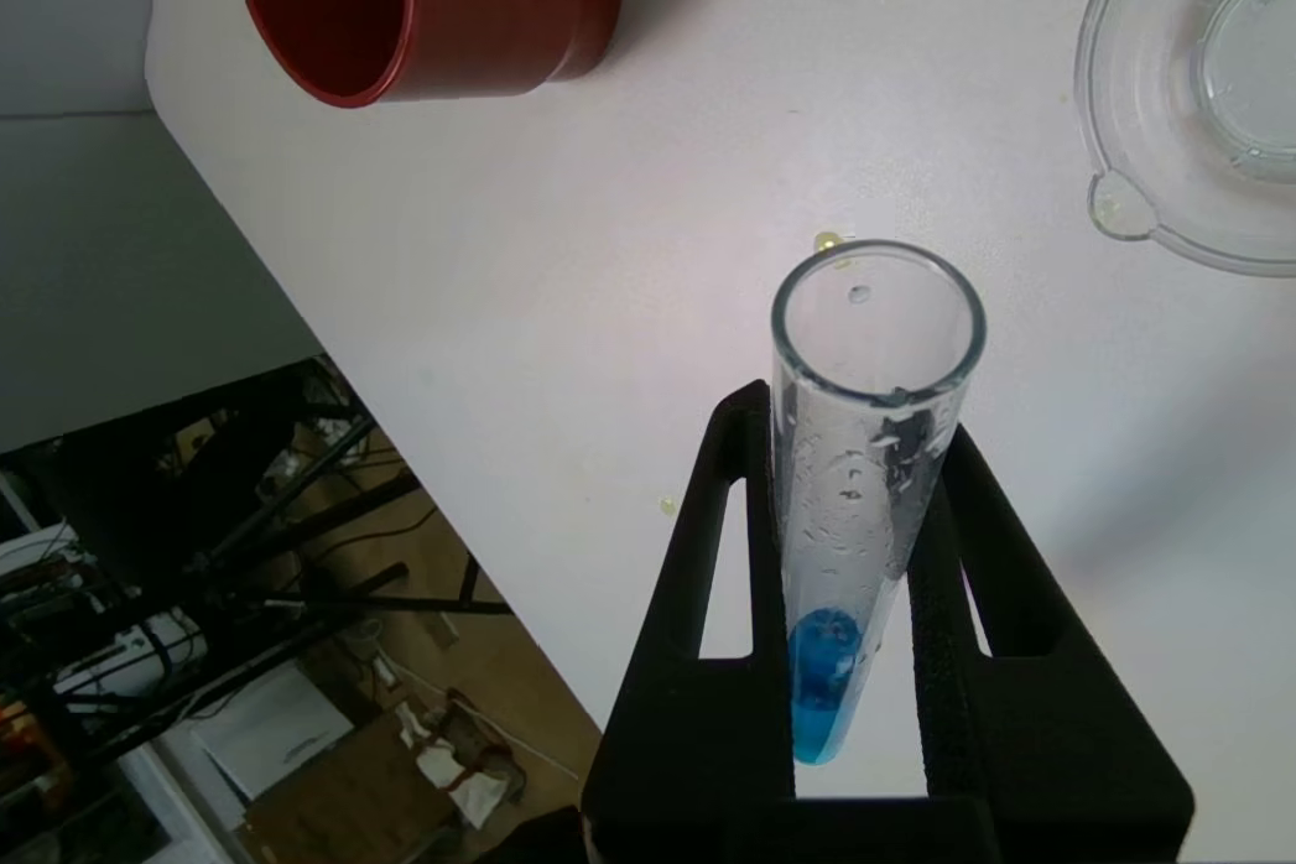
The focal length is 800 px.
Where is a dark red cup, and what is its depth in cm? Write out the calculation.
Pixel: (365, 51)
Opposite edges: (272, 53), (603, 53)
Apparent size = 603 - 272 = 331 px
Physical size ≈ 10.1 cm
Distance from the camera = focal length × physical size / apparent size = 800 × 10.1 / 331 = 24.4 cm
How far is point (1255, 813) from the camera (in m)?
0.262
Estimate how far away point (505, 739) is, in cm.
214.4
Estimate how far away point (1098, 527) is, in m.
0.255
